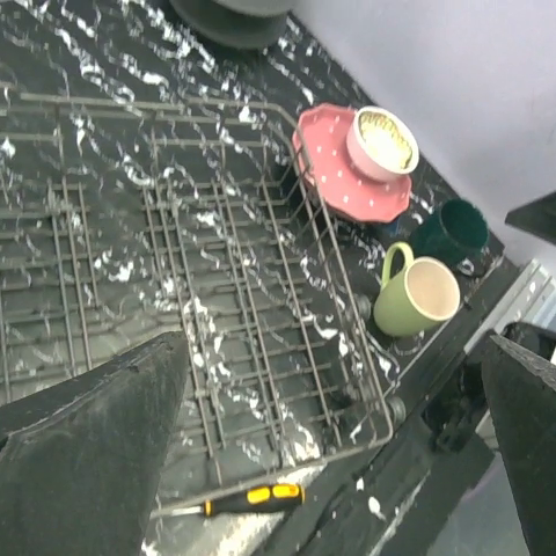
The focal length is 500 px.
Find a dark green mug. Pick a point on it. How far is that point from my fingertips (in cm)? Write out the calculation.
Where the fingertips would meet: at (332, 342), depth ≈ 14.9 cm
Dark green mug: at (450, 238), depth ≈ 69.9 cm
Forward = object depth - fingertip depth = 69.9 - 14.9 = 55.0 cm
Right of the fingertips ≈ 15.5 cm
Down from the fingertips ≈ -8.0 cm
Distance = √(forward² + right² + down²) = √(55.0² + 15.5² + (-8.0)²) = 57.7 cm
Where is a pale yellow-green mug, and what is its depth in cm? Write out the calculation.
Position in the image: (416, 306)
Opposite edges: (381, 285), (459, 302)
Span in pixels = √((459 - 381)² + (302 - 285)²) = 80 px
Real span ≈ 10.0 cm
Distance = focal length · real span / span in pixels = 500 · 10.0 / 80 = 62.5 cm
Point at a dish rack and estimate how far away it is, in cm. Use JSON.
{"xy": [81, 225], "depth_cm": 55.9}
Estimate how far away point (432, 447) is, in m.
0.646
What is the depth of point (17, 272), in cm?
51.1
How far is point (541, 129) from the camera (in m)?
0.736
